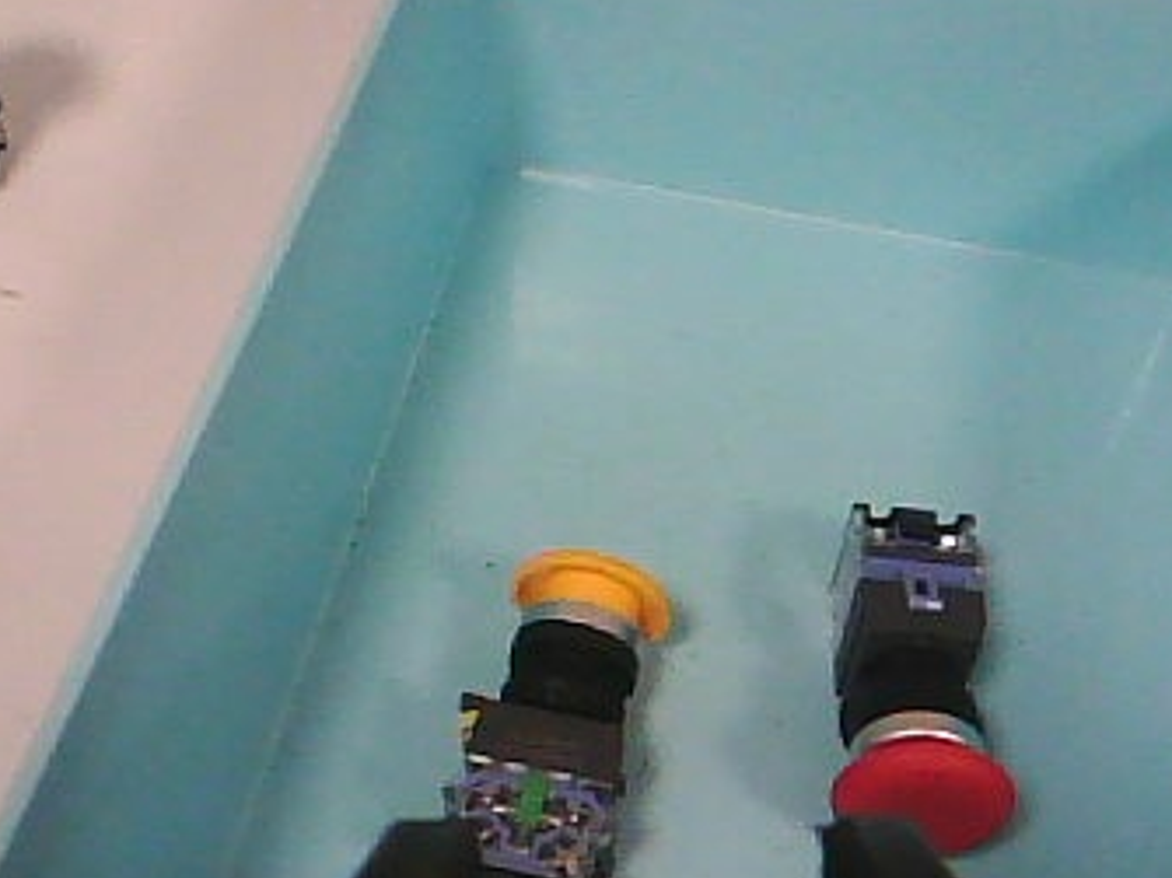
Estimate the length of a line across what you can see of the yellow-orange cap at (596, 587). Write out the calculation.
Physical size: about 3.5 cm
Endpoints: (520, 569), (669, 606)
Apparent size = sqrt((669 - 520)^2 + (606 - 569)^2) = 154 px
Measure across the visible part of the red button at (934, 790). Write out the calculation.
Physical size: about 3.5 cm
Endpoints: (854, 761), (1008, 818)
Apparent size = sqrt((1008 - 854)^2 + (818 - 761)^2) = 164 px
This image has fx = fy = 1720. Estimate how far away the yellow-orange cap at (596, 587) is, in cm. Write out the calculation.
Distance from the camera = focal length * physical size / apparent size = 1720 * 3.5 / 154 = 39.1 cm
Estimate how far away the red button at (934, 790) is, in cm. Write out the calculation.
Distance from the camera = focal length * physical size / apparent size = 1720 * 3.5 / 164 = 36.7 cm
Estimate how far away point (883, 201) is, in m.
0.502
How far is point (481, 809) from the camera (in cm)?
35.4
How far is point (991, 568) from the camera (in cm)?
43.8
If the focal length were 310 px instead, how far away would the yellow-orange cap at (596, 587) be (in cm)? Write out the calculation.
Distance from the camera = focal length * physical size / apparent size = 310 * 3.5 / 154 = 7.0 cm
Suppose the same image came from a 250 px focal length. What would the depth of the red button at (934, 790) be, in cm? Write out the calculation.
Distance from the camera = focal length * physical size / apparent size = 250 * 3.5 / 164 = 5.3 cm
